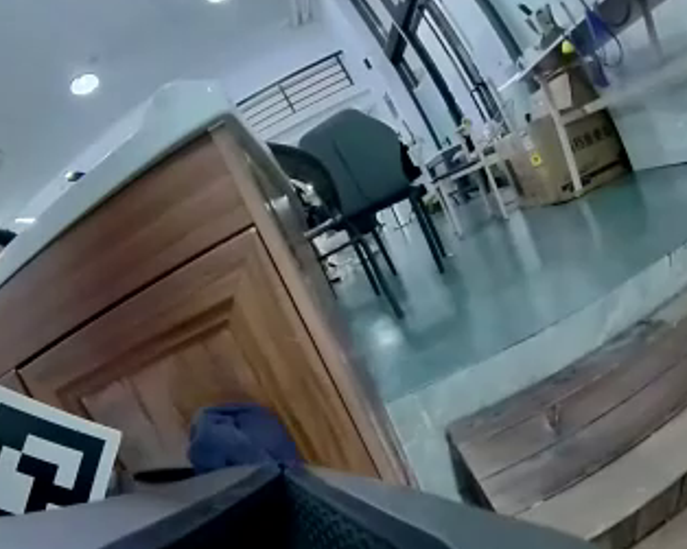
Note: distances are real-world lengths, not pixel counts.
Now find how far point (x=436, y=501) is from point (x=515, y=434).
58.8 centimeters.
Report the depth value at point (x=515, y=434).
53.5 centimeters.
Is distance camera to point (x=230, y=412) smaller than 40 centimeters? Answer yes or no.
Yes.
